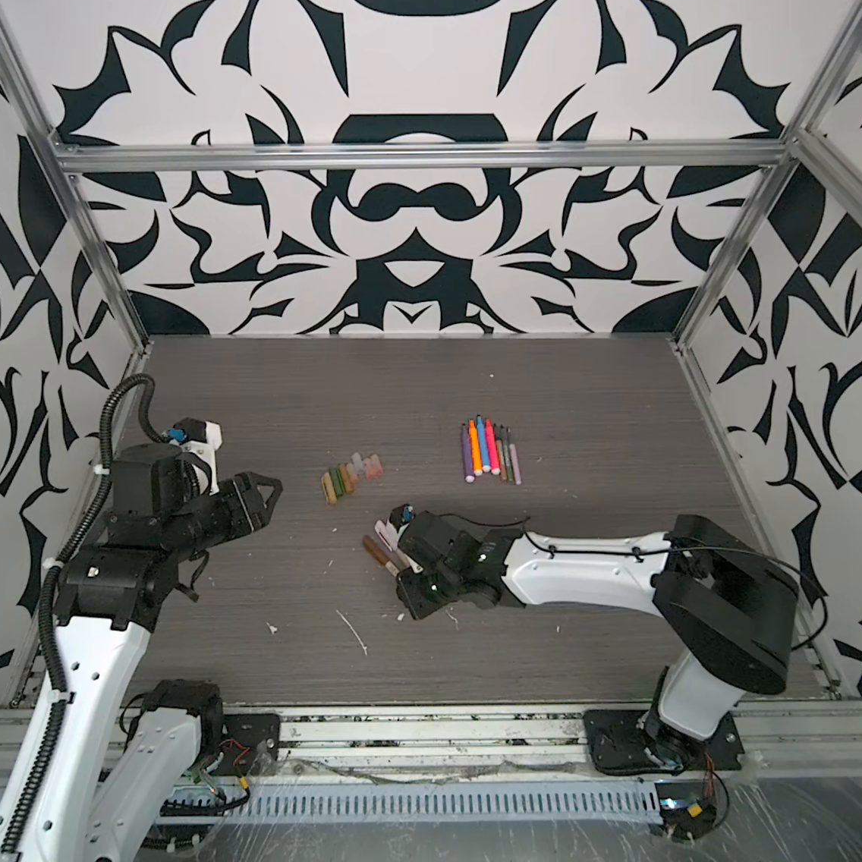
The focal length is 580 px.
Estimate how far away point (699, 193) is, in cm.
102.0
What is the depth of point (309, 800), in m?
0.71
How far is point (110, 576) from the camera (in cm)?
48.2
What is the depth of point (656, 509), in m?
0.98
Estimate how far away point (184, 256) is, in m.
1.11
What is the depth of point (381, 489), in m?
1.00
